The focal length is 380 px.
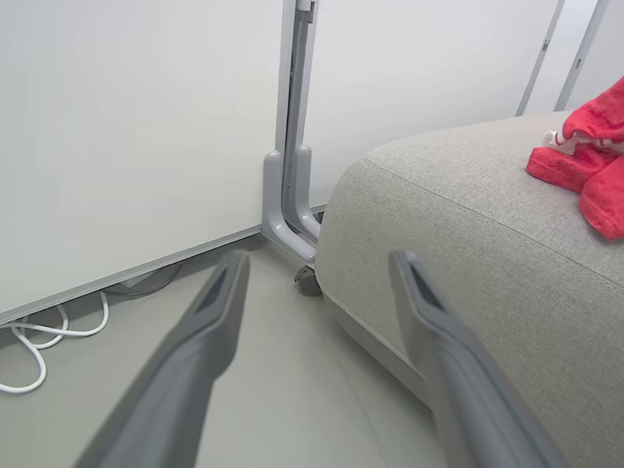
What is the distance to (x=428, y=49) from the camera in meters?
0.899

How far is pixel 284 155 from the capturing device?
2.513 feet

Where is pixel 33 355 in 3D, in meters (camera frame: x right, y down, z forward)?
(-0.431, 0.188, 0.583)

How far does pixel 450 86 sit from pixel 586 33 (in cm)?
55.7

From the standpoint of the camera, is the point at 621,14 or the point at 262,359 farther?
the point at 621,14

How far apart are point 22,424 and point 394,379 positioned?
1.738 feet

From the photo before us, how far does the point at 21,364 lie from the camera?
567 mm

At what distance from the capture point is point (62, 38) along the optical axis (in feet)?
1.460

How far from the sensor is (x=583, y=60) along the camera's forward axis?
3.818ft

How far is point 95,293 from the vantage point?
70.2 centimetres

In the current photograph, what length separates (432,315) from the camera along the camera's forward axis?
7.3cm

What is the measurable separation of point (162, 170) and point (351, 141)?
44.8 centimetres

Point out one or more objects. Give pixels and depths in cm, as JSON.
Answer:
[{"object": "pale partition panel", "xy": [71, 123], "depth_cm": 49.4}]

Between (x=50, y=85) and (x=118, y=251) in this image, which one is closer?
(x=50, y=85)

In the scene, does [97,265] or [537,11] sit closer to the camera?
[97,265]

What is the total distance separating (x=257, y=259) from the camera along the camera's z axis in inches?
32.79

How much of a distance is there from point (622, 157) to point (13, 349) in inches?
33.49

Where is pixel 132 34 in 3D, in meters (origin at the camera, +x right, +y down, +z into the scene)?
(-0.234, -0.262, 0.491)
